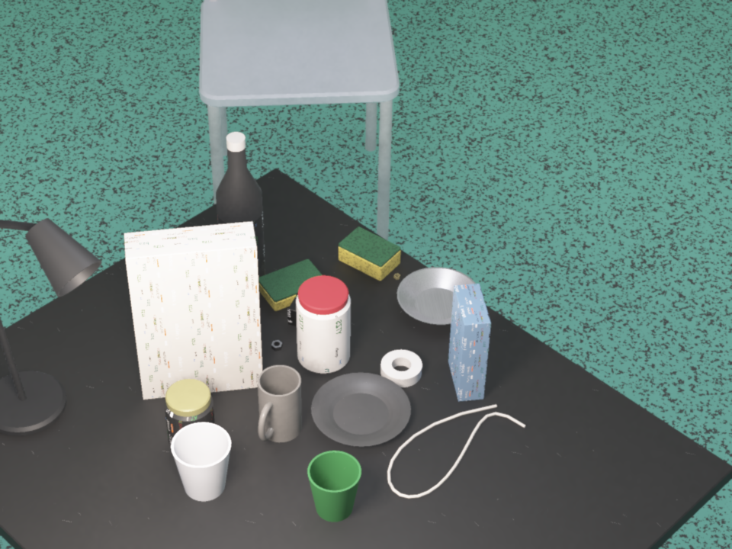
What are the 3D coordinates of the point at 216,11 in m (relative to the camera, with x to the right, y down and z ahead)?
(-0.350, -0.616, 3.503)

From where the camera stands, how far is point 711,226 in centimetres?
366.3

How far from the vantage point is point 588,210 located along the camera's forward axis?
12.144ft

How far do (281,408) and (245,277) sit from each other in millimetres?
206

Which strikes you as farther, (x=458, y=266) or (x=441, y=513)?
(x=458, y=266)

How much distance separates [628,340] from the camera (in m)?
3.37

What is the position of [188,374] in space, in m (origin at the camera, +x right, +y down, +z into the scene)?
(-0.278, 0.156, 2.352)

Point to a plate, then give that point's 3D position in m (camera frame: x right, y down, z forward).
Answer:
(361, 409), at (-0.008, 0.212, 2.361)

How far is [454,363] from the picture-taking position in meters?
2.39

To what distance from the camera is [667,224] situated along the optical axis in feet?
12.03

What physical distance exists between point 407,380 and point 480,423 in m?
0.14

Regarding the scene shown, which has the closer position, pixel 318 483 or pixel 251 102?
pixel 318 483

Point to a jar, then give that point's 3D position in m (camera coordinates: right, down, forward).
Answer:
(323, 324), at (-0.066, 0.078, 2.341)

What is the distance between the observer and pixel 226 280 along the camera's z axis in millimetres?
2233

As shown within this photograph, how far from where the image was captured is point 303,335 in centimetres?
237.8

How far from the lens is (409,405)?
2.35 m

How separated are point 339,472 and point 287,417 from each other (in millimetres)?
128

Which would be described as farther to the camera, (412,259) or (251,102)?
(251,102)

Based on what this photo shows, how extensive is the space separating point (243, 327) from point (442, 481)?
1.259 ft
